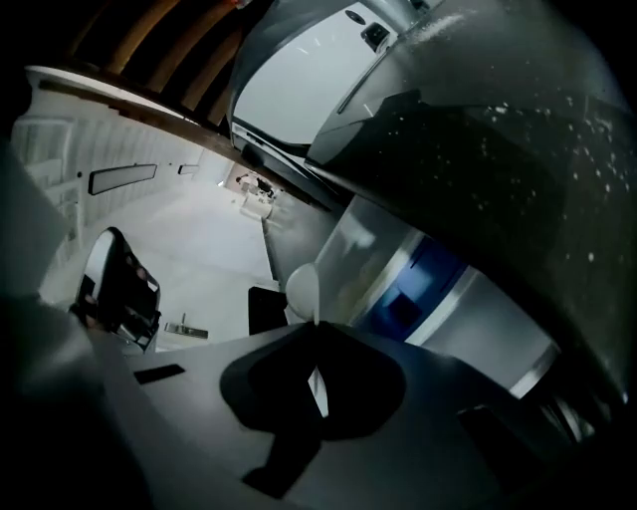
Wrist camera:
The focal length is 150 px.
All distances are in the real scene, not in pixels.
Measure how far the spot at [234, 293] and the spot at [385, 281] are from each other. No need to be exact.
~2.0 m

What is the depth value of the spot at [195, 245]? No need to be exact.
~1.9 m

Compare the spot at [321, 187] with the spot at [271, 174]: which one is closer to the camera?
The spot at [321, 187]

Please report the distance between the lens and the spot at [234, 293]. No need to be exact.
~1.7 m

